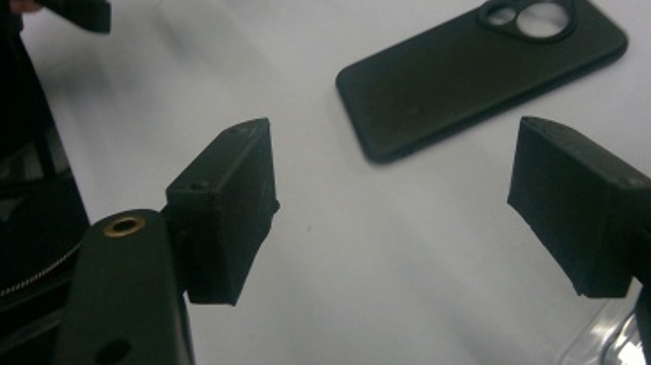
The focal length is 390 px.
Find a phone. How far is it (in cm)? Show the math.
Position in the image: (479, 61)
Opposite edges: (351, 120), (599, 9)
Size in the image = sqrt((599 - 351)^2 + (120 - 9)^2) = 272 px
Actual size ≈ 16.5 cm
Depth = focal length * actual size / size in the image = 390 * 16.5 / 272 = 23.7 cm
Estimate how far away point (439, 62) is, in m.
0.243
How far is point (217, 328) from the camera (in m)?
0.204
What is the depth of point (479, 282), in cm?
18.3
